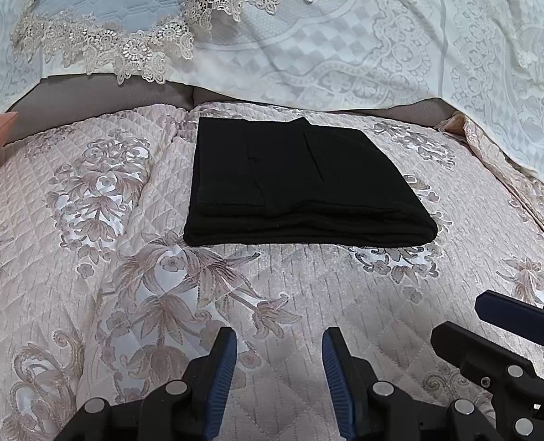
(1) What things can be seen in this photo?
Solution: Folded black cloth, floral quilted cover, white lace fabric, black gripper
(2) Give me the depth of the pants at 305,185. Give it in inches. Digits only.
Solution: 8.9
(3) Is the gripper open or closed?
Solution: The gripper is open.
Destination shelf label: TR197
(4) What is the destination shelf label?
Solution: TR197
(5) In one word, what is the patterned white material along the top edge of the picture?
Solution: Lace
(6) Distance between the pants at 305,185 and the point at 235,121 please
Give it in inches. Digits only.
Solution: 5.5
